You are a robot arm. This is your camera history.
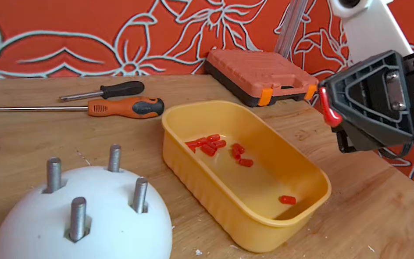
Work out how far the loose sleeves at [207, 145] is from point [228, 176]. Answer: 6.8cm.
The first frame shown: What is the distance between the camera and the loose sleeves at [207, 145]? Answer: 50.6cm.
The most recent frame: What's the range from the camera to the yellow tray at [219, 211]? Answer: 36.9cm.
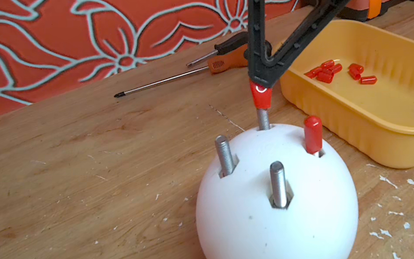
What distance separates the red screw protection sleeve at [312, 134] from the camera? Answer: 18.1cm.
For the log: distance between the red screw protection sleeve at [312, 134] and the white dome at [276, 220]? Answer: 5.6cm.
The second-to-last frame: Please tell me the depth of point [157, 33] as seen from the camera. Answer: 68.1cm.
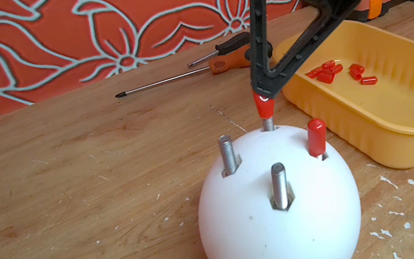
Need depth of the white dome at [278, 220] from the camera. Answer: 16.8cm.
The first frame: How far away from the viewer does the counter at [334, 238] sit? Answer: 40.0cm.
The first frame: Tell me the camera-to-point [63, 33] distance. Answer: 58.5cm.
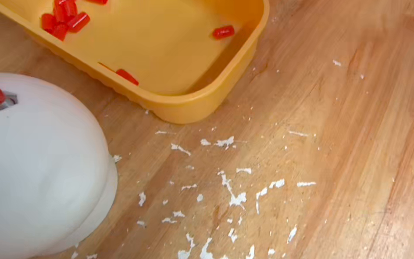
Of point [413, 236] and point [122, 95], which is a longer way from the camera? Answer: Point [122, 95].
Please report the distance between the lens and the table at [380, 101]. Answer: 30.9cm.
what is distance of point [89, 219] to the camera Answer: 26.1cm.
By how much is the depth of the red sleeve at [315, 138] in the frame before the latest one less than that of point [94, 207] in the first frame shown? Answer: 4.9cm.
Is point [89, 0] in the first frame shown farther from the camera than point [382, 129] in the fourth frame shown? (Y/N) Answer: Y.
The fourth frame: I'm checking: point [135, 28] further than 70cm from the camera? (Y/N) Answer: N.
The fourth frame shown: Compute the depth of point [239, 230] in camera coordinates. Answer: 26.6cm.
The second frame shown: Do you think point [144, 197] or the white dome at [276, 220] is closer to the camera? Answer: The white dome at [276, 220].
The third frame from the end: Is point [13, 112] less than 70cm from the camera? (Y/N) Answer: Y.
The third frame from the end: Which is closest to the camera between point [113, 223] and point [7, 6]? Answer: Point [113, 223].
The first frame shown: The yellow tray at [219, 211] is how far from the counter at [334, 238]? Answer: 17.9cm.
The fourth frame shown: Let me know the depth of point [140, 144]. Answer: 30.9cm.
